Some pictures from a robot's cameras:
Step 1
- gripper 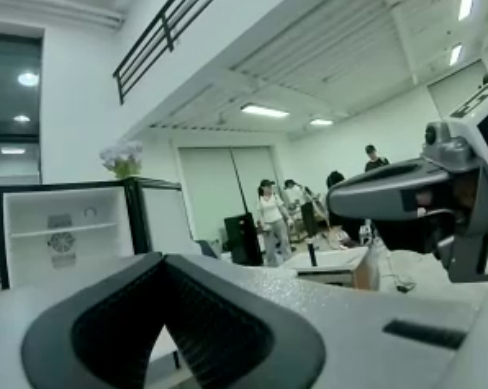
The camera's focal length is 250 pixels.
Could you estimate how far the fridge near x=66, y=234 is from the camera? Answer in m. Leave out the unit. 0.76
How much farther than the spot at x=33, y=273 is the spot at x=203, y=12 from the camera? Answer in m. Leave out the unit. 1.59
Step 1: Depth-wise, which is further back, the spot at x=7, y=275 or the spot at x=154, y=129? spot at x=154, y=129
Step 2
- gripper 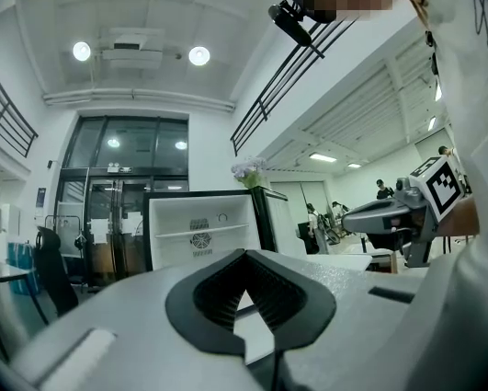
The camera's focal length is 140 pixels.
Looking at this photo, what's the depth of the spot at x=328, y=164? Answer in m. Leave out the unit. 4.30
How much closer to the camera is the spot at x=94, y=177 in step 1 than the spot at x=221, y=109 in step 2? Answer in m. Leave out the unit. 1.02
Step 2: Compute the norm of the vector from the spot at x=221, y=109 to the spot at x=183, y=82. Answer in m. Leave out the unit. 1.50
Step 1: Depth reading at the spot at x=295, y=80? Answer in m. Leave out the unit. 3.73
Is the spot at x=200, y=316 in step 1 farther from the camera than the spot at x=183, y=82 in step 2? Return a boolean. False
